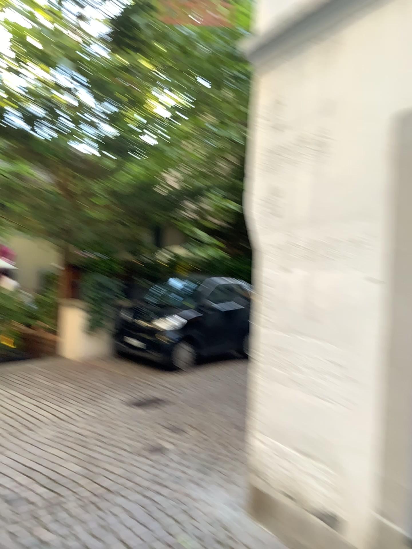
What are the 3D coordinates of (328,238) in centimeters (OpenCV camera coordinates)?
(62, -15, 230)

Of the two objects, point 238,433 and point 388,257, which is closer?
point 388,257

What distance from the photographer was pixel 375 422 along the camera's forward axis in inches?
78.5

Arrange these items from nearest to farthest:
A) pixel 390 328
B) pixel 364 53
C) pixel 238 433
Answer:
1. pixel 390 328
2. pixel 364 53
3. pixel 238 433

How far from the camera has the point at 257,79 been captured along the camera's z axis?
2.84 m

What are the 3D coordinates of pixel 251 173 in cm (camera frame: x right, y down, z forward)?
(29, -59, 287)

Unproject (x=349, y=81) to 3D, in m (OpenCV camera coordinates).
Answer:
(0.70, -0.91, 2.23)

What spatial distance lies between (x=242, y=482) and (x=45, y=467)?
1441 mm

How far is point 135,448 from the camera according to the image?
3.79 meters

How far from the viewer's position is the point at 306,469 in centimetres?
235

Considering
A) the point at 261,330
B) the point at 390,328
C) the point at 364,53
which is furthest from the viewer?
the point at 261,330

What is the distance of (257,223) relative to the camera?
9.02 ft

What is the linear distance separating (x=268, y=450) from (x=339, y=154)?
5.46 ft

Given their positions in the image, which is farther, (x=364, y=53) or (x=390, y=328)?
(x=364, y=53)

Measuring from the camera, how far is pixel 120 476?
10.6 feet

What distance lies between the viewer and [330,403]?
2.23 meters

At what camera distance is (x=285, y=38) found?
2.63 meters

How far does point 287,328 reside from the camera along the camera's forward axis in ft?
8.23

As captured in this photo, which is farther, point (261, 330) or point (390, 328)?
point (261, 330)

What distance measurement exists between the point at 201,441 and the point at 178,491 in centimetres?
100

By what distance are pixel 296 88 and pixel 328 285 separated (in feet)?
3.70

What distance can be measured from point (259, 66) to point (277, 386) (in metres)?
1.92

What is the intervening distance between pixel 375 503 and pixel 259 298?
1185mm
